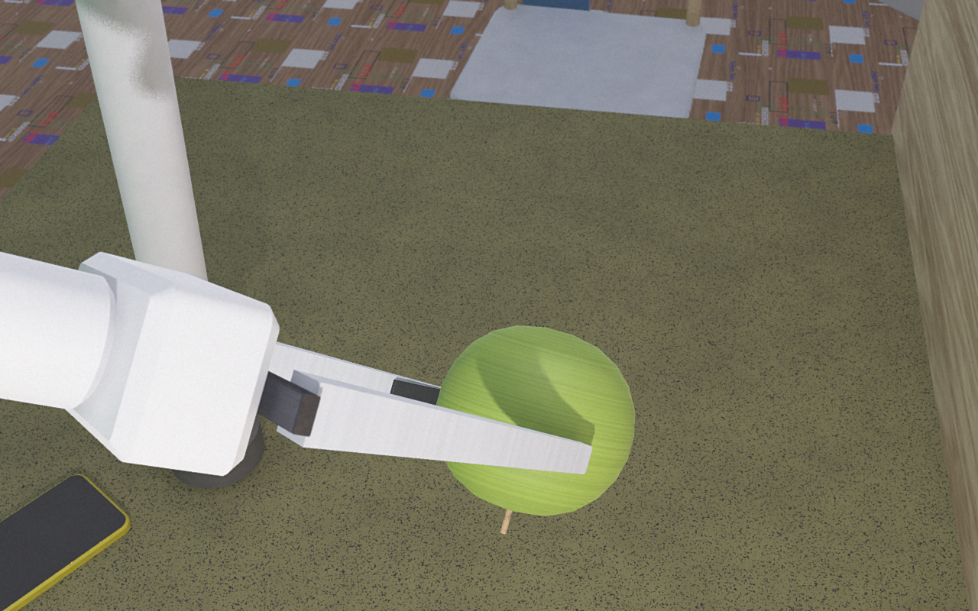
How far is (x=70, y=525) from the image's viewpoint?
0.793m

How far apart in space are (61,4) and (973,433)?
3.283 metres

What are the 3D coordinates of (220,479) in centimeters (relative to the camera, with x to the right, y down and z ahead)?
(-20.3, 13.1, 81.7)

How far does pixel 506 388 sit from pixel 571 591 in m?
0.404

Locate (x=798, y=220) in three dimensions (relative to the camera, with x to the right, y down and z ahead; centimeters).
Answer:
(30.7, -8.4, 107.2)

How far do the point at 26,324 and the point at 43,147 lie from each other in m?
2.691

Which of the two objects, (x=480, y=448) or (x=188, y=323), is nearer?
(x=188, y=323)

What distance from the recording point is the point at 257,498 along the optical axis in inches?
32.23

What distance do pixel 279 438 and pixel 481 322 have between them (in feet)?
0.691

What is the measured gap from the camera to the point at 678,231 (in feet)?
3.484

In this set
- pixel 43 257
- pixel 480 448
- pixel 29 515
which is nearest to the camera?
pixel 480 448

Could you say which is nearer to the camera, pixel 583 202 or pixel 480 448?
pixel 480 448

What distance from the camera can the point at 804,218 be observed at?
107.5 centimetres

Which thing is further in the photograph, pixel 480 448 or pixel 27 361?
pixel 480 448

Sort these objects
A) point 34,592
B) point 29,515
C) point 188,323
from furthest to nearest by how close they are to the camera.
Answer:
point 29,515 > point 34,592 > point 188,323

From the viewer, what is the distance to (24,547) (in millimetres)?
778

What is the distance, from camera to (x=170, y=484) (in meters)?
0.831

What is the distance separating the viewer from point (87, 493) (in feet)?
2.673

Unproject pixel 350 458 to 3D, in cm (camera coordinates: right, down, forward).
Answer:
(-10.9, 12.0, 84.7)

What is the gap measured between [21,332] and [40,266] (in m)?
0.022

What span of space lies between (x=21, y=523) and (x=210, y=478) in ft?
0.454

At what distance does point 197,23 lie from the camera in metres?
3.272

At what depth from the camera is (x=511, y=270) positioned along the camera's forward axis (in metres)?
1.021
